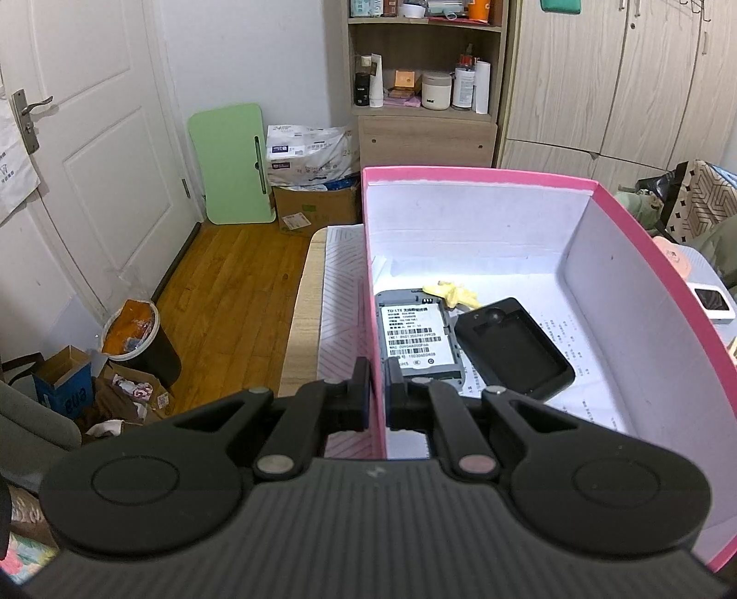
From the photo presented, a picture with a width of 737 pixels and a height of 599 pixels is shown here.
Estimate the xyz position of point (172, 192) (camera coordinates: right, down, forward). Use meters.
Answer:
(-0.883, -0.411, 1.325)

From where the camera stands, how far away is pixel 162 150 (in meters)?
1.203

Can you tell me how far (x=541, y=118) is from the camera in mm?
907

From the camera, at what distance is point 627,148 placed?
0.917m

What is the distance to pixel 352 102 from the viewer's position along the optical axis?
101.6cm

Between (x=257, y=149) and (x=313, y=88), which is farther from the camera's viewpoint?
(x=257, y=149)

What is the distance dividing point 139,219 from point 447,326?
1315 millimetres

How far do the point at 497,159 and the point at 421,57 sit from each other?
0.472m

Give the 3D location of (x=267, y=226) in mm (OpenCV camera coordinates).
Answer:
(-487, -276, 1560)

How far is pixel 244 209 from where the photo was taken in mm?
1534

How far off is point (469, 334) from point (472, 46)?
120.7 centimetres

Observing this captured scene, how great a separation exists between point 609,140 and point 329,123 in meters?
1.088

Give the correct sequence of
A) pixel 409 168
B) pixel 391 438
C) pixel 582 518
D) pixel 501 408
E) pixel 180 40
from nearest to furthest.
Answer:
pixel 582 518, pixel 501 408, pixel 391 438, pixel 409 168, pixel 180 40

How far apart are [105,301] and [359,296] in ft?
3.618

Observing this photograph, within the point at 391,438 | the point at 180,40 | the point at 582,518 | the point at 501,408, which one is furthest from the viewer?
the point at 180,40

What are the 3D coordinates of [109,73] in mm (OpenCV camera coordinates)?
(-916, -742, 772)

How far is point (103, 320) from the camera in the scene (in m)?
0.916

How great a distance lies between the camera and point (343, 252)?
13.41 inches

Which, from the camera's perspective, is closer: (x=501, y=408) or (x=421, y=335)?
(x=501, y=408)

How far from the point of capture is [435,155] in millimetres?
1069

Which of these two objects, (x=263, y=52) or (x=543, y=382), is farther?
(x=263, y=52)

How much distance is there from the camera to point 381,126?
101.6 centimetres

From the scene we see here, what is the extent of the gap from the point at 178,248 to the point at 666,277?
165.0cm
